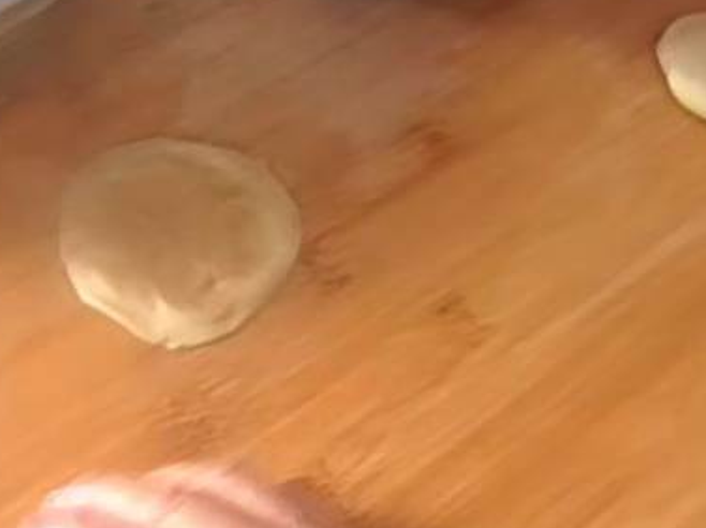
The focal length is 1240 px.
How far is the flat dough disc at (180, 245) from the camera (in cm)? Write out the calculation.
Opposite edges: (58, 243), (301, 243)
Actual size ≈ 8.3 cm
Apparent size = 301 - 58 = 243 px
Depth = focal length * actual size / apparent size = 1240 * 8.3 / 243 = 42.4 cm
